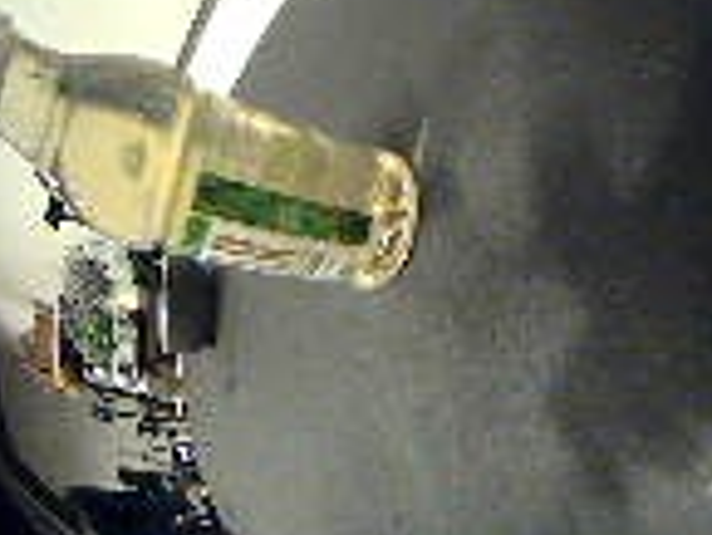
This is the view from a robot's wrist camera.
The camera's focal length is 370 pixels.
Measure the straight-line distance from the dark grey mat at (x=689, y=341) to the surface at (x=478, y=350). Give it in mm. Roughly 82 mm
Measure the straight-line distance from the surface at (x=498, y=341) to the surface at (x=311, y=375). Give it in mm. Roughly 163 mm
Measure the straight-line distance from the surface at (x=434, y=218) to the surface at (x=277, y=385). Give it in mm. Roughly 217 mm
Measure the straight-line distance from the surface at (x=522, y=85) to the surface at (x=655, y=395). Give it in mm. Roughly 129 mm
Determine whether the surface at (x=478, y=350) or the dark grey mat at (x=689, y=341) is closer to the camera. The dark grey mat at (x=689, y=341)
Which of these is closer to the viewer: the surface at (x=434, y=218) or the surface at (x=311, y=375)? The surface at (x=434, y=218)
How much distance separates the camera from the surface at (x=277, y=385) in mm? Roughly 330 mm
Find the depth of the surface at (x=498, y=341). Give it in mm. Roughly 144 mm
